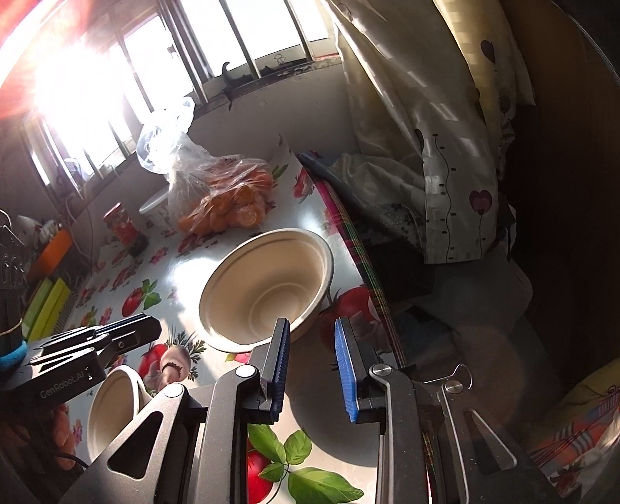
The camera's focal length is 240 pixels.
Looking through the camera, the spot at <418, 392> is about 6.7 cm away.
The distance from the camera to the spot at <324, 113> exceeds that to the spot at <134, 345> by 37.9 cm.
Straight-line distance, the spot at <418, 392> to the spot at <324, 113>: 60.3 cm.
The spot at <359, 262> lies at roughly 23.7 cm from the camera.
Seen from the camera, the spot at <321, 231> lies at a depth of 28.7 cm.
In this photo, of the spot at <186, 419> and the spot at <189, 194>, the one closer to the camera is the spot at <186, 419>.
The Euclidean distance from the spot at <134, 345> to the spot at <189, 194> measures 33.0 cm.
